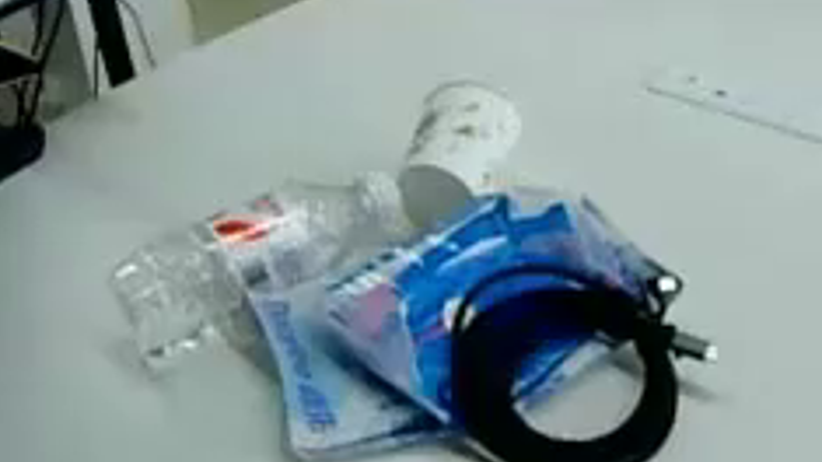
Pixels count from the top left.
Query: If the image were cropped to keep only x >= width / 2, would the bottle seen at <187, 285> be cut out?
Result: yes
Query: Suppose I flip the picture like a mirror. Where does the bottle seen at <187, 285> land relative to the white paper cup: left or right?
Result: right
